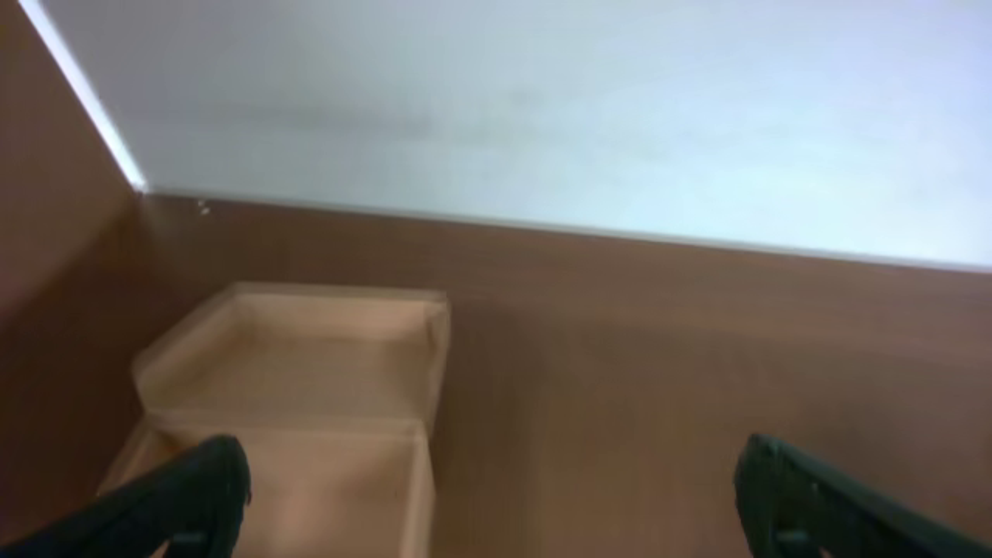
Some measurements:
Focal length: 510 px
- Estimate the straight-line distance from the gripper tips to the box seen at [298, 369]. Tell me briefly.
- Around 410 millimeters to the box.
